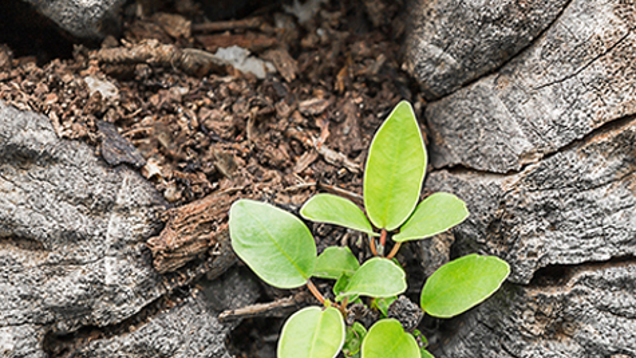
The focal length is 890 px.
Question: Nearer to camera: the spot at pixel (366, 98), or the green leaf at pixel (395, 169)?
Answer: the green leaf at pixel (395, 169)

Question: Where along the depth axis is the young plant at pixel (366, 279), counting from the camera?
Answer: 5.5 inches

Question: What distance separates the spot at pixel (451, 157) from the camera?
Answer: 6.2 inches

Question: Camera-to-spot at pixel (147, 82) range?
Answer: 6.2 inches

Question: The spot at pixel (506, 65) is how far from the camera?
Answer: 5.9 inches

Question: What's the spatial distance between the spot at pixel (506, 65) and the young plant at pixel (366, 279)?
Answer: 1.7 inches

